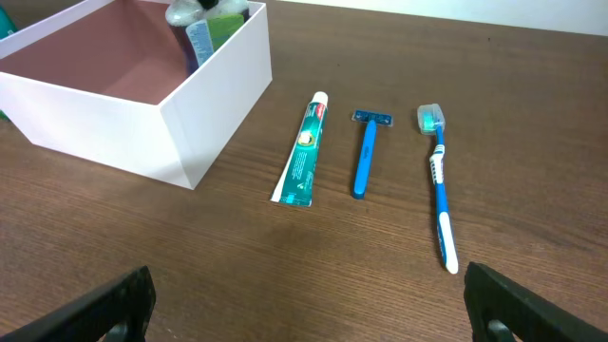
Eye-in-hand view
Looking at this photo, is point (x=508, y=321) or point (x=15, y=89) farther from where the picture was taken?
Point (x=15, y=89).
dist point (x=15, y=89) to point (x=408, y=44), in centimeters?
46.7 centimetres.
What's the range from the camera to point (x=263, y=263), in centimeters?
23.2 centimetres.
Estimate the distance between the camera and point (x=260, y=213). In centimeters, please.
26.2 centimetres.
what depth is point (x=408, y=44) at
In centimeters, please.
46.4 centimetres.
Which is nearer to us in this shot, point (x=390, y=172) or point (x=447, y=310)?
Point (x=447, y=310).
